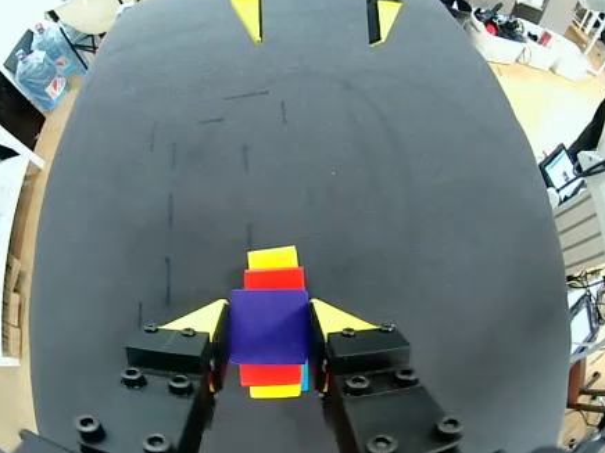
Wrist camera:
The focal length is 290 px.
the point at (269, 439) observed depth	220 millimetres
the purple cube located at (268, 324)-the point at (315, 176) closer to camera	the purple cube located at (268, 324)
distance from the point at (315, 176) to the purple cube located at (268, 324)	211 millimetres
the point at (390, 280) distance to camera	264 millimetres
